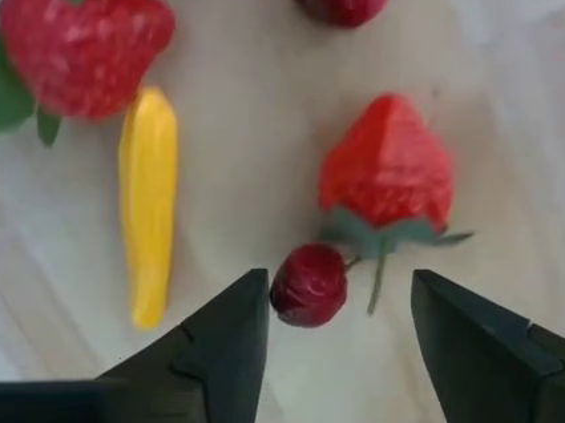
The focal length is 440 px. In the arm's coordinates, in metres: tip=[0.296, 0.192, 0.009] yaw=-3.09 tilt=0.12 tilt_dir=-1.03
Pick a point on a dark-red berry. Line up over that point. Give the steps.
Dark-red berry: pixel (311, 285)
Where the gripper would land: (350, 264)
Gap right in the image: about -0.010 m
Gap up in the image: about 0.006 m, after correcting for the viewing angle (in raw pixels, the point is below the landing spot)
Image right, in the arm's axes = (cos(yaw), sin(yaw)) = (cos(-3.09), sin(-3.09)) = (-0.999, -0.052)
Image up, in the arm's axes = (-sin(yaw), cos(yaw)) = (0.052, -0.999)
Move = gap right * image right + gap up * image up = -0.010 * (-0.999, -0.052) + 0.006 * (0.052, -0.999) = (0.010, -0.005) m
Goal = tip + move = (0.296, 0.192) + (0.010, -0.005) = (0.306, 0.187) m
Distance to move = sqrt(0.010^2 + (-0.005)^2) = 0.011 m
Lined up before the move (within 0.02 m)? 0.011 < 0.02, so yes
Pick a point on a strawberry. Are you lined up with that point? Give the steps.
Strawberry: pixel (388, 165)
Where the gripper would land: (350, 264)
Gap right in the image: about 0.007 m
Gap up in the image: about 0.032 m
Image right, in the arm's axes = (cos(yaw), sin(yaw)) = (cos(-3.09), sin(-3.09)) = (-0.999, -0.052)
Image up, in the arm's axes = (-sin(yaw), cos(yaw)) = (0.052, -0.999)
Move = gap right * image right + gap up * image up = 0.007 * (-0.999, -0.052) + 0.032 * (0.052, -0.999) = (-0.005, -0.032) m
Goal = tip + move = (0.296, 0.192) + (-0.005, -0.032) = (0.291, 0.160) m
Distance to move = sqrt((-0.005)^2 + (-0.032)^2) = 0.032 m
Lined up (within 0.02 m)? 0.032 >= 0.02, so no
